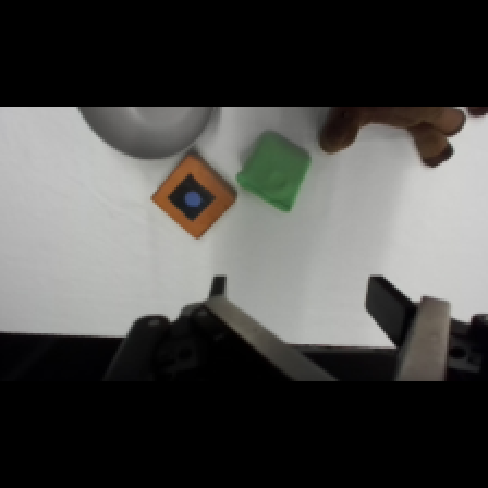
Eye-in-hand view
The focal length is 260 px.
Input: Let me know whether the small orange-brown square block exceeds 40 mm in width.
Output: yes
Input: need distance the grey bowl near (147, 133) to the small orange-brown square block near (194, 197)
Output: approx. 111 mm
